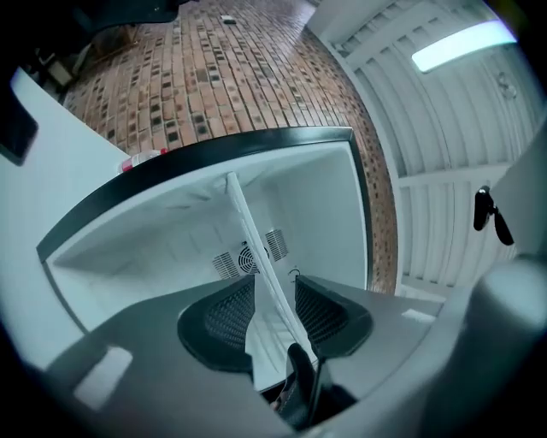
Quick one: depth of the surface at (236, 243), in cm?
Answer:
roughly 30.0 cm
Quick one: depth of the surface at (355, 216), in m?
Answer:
roughly 0.177 m
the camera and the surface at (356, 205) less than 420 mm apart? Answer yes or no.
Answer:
yes
